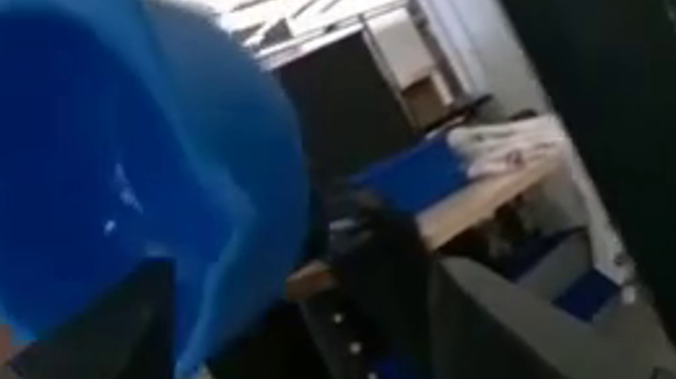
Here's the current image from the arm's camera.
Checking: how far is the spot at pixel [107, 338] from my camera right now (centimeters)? 7.8 cm
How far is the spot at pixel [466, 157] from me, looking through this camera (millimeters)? 3018 mm
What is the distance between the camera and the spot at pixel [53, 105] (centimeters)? 14.4 cm
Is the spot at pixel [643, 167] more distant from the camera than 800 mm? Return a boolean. false
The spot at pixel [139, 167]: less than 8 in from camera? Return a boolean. true
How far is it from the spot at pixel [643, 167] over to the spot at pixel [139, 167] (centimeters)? 40.4 cm
